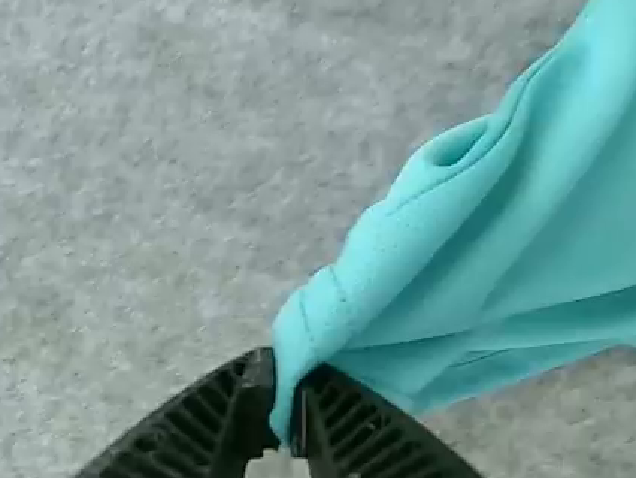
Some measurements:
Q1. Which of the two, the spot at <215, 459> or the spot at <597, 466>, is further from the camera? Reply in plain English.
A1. In this photo, of the spot at <215, 459> and the spot at <597, 466>, the more distant one is the spot at <597, 466>.

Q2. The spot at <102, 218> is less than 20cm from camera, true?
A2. nope

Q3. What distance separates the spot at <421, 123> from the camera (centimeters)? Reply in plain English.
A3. The spot at <421, 123> is at a depth of 24.0cm.

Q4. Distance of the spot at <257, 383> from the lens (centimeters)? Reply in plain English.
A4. From the viewpoint of this photo, the spot at <257, 383> is 11.7cm away.

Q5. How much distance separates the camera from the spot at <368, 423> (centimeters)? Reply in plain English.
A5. Along the camera's viewing axis, the spot at <368, 423> is 10.5cm out.

